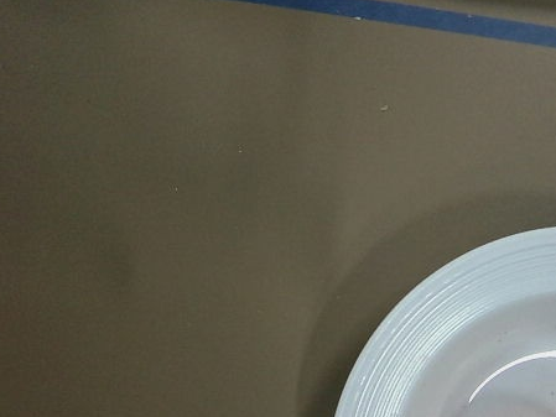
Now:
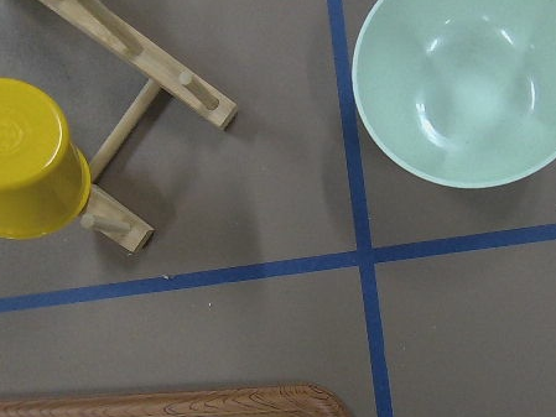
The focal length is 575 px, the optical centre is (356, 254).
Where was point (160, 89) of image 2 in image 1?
out of view
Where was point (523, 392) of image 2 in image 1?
[124, 173]
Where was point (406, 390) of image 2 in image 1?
out of view
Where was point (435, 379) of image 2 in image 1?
[21, 131]
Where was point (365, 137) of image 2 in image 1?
out of view
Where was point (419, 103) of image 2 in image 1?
out of view
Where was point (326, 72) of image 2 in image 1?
out of view
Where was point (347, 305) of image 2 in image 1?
out of view
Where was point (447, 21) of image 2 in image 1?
out of view
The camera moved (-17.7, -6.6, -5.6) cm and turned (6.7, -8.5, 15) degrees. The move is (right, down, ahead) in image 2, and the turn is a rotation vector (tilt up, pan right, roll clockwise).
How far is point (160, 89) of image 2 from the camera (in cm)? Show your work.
In image 1: out of view, so can't triangulate
Estimated depth: about 40.1 cm
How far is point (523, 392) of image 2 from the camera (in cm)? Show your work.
In image 1: (124, 173)
Lens distortion: small
Corrected for the turn = (124, 173) rotated by (-6.7, 8.5, -15) degrees = (214, 291)
Parallax in x = 214 - 523 = -309 px
Pixels from centre = 214 - 356 = -142 px
Depth = (focal length * move right - pixels from centre * move ahead) / parallax = (575 * (-17.7) - (-142) * (-5.6)) / (-309) = (-10177.5 - 795.2) / (-309) = -10972.7 / (-309) = 35.5 cm
